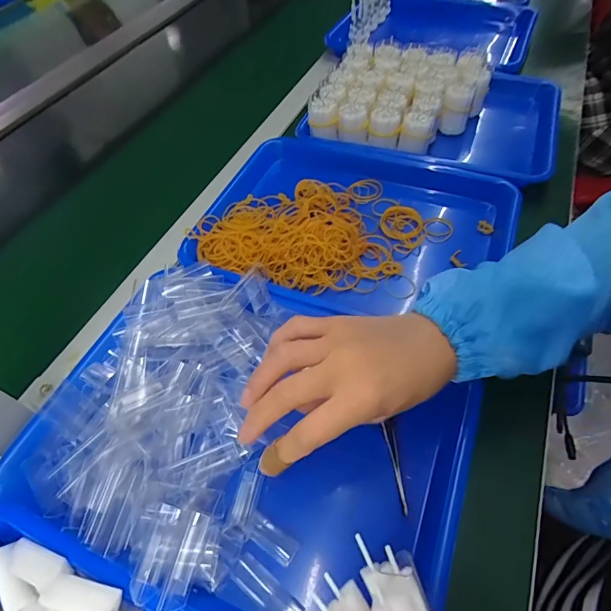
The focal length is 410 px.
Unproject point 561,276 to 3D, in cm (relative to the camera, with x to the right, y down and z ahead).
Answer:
(18.0, -2.0, 28.5)

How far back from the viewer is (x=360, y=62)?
579mm

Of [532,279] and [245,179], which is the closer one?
[532,279]

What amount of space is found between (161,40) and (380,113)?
7.077 feet

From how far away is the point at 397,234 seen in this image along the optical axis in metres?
0.46

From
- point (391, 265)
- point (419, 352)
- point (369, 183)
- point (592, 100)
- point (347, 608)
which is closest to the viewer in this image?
point (347, 608)

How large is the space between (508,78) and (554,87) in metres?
0.07

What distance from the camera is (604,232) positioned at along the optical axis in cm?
29.9

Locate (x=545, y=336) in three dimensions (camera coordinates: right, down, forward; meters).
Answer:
(0.164, 0.021, 0.277)

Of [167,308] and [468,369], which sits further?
[167,308]

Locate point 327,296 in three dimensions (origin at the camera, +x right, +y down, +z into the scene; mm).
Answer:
(22, -9, 412)

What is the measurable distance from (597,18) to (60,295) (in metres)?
1.35

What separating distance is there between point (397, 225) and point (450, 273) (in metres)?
0.18

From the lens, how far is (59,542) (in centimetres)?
27.7

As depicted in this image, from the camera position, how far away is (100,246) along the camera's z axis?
1010 mm

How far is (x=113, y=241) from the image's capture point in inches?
39.90

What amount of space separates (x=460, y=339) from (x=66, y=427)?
0.31 m

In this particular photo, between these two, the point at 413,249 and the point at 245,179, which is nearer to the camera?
the point at 413,249

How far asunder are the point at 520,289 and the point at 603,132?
801mm

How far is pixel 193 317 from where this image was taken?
0.38m

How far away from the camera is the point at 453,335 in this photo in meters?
0.28

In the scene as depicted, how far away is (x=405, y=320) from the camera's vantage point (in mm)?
296

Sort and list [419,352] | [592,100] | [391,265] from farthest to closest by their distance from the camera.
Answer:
1. [592,100]
2. [391,265]
3. [419,352]
